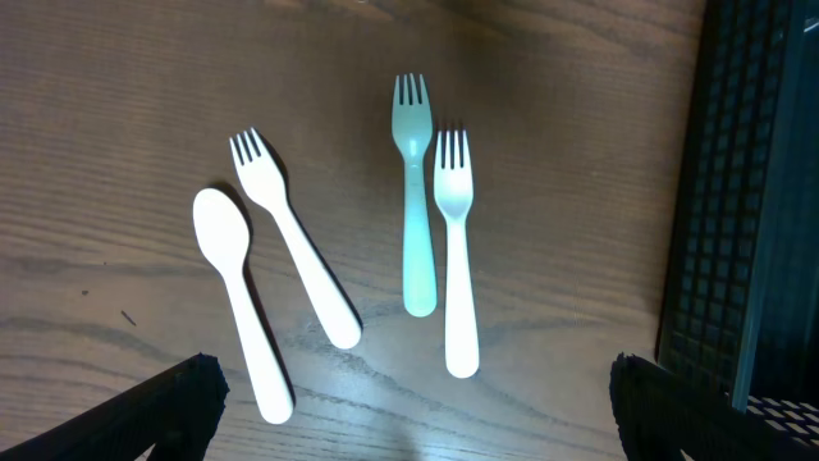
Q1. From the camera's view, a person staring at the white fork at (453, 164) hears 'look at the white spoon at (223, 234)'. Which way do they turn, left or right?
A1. Left

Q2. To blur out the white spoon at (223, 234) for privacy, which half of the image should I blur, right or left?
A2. Left

